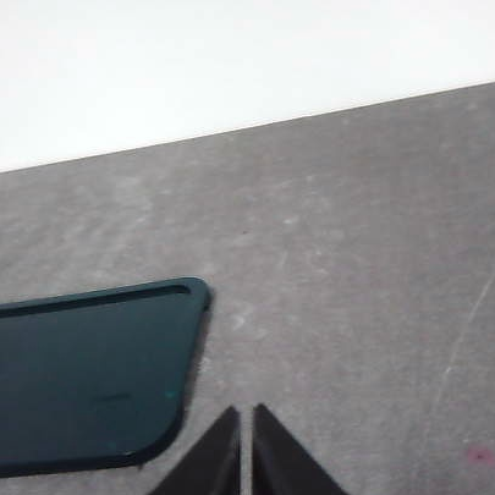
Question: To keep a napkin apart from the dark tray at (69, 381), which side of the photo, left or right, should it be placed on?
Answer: Right.

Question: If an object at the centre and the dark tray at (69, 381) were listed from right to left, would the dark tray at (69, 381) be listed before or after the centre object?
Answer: After.

